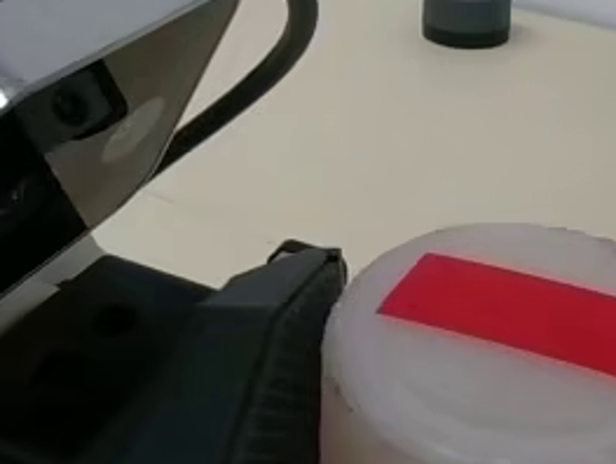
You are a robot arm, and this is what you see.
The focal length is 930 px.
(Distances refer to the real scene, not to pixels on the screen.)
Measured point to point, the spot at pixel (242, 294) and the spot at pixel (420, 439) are 2.2 cm apart.
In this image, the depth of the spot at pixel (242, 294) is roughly 8.9 cm.
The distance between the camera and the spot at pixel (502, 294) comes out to 9.2 cm.
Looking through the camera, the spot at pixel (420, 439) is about 8.1 cm away.
